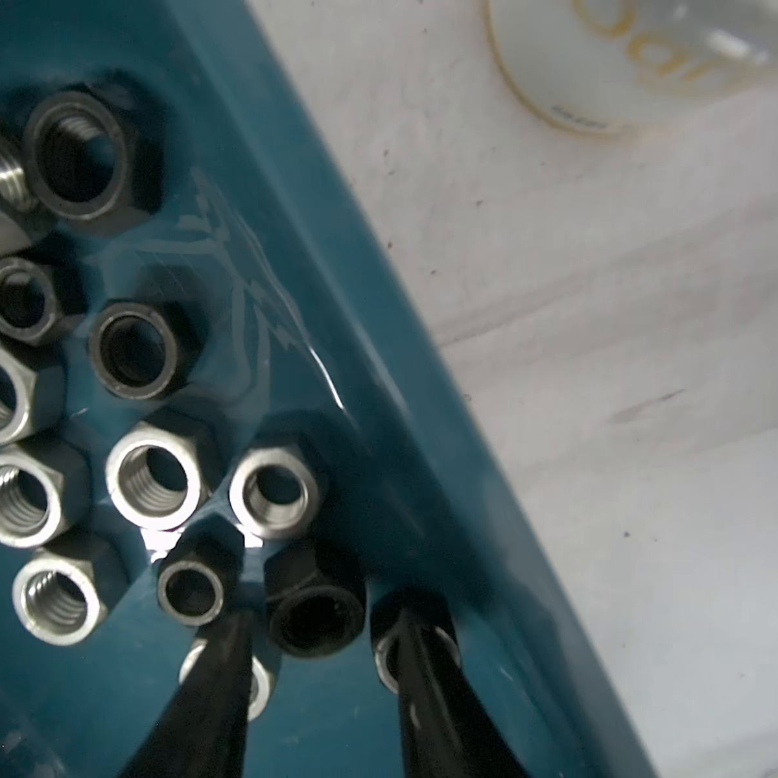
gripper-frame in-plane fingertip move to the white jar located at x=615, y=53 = 4.0 centimetres right / 10.0 centimetres up
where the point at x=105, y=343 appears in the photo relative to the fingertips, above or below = above
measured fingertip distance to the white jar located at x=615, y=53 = 10.8 centimetres
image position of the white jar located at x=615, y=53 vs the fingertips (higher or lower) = higher
